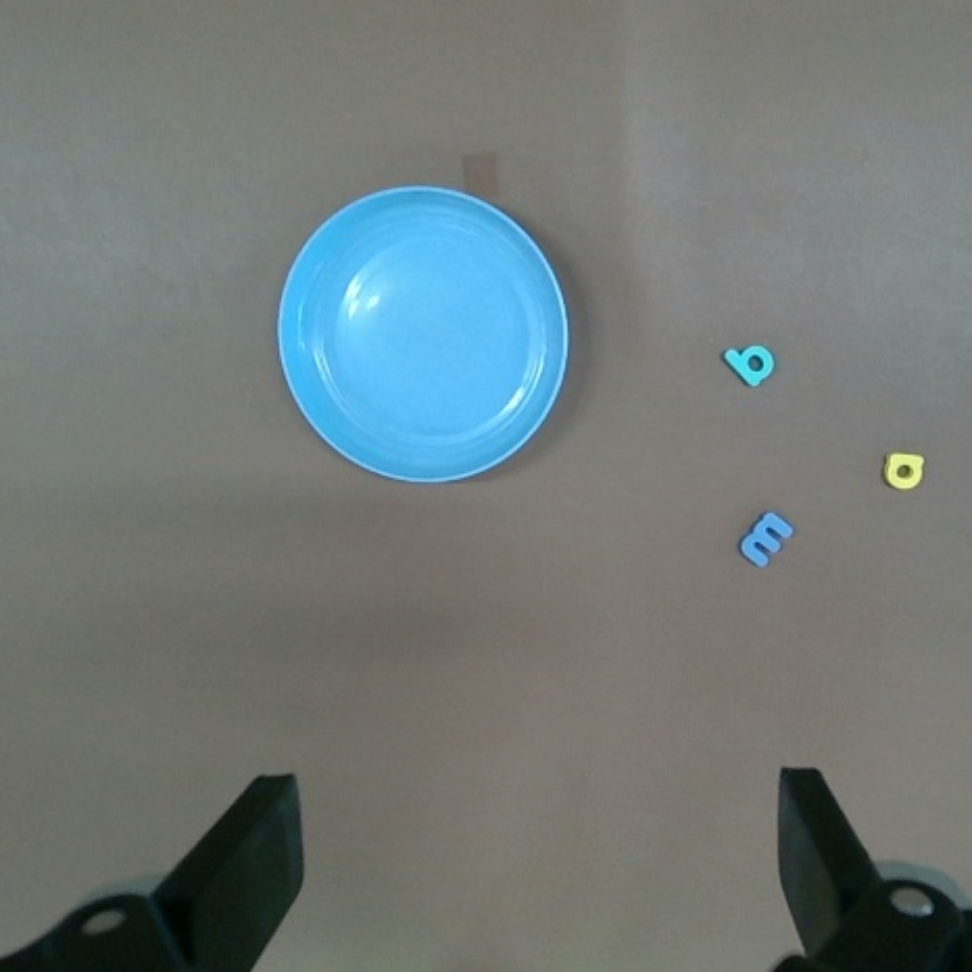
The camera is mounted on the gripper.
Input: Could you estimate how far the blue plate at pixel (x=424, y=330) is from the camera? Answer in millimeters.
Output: ~566 millimeters
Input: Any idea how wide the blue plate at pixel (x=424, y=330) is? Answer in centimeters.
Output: ~19.5 centimeters
